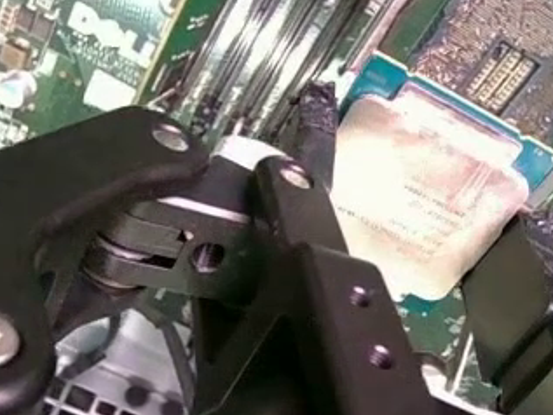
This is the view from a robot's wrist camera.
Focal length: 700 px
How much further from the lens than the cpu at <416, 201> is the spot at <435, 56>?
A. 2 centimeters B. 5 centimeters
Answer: B.
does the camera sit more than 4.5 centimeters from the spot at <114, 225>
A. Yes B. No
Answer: A.
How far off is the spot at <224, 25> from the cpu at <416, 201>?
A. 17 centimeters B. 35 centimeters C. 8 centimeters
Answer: C.
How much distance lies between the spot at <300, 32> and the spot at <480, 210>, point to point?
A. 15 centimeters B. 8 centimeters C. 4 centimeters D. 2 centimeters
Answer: B.
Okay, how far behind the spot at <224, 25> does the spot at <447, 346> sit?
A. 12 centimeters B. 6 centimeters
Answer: B.
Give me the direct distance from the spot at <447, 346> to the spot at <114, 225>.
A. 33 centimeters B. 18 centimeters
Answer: B.
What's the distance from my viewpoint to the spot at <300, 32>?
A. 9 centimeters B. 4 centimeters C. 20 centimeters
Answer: C.
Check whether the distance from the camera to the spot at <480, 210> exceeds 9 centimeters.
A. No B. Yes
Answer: B.
